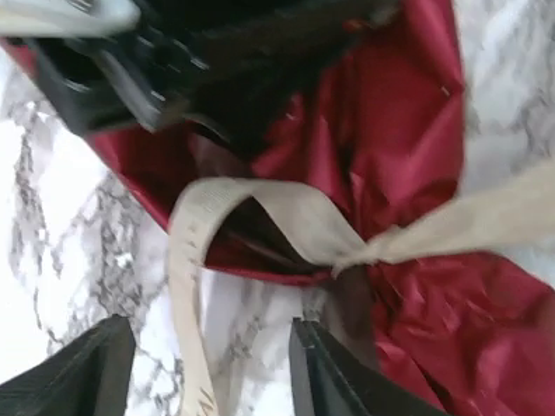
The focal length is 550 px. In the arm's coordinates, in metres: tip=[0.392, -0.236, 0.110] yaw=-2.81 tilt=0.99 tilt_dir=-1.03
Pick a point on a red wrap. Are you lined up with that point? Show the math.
Red wrap: pixel (474, 335)
Spot straight below the gripper: (284, 325)
Error right in the image ≈ 0.072 m
Error up in the image ≈ -0.002 m
Image right, in the arm's axes = (cos(yaw), sin(yaw)) = (cos(-2.81), sin(-2.81)) = (-0.946, -0.326)
Image up, in the arm's axes = (-sin(yaw), cos(yaw)) = (0.326, -0.946)
Move = error right × image right + error up × image up = 0.072 × (-0.946, -0.326) + (-0.002) × (0.326, -0.946) = (-0.069, -0.022) m
Target = tip + move = (0.392, -0.236) + (-0.069, -0.022) = (0.323, -0.258) m
Distance to move = √((-0.069)² + (-0.022)²) = 0.072 m
Lined up (within 0.02 m)? 0.072 ≥ 0.02, so no
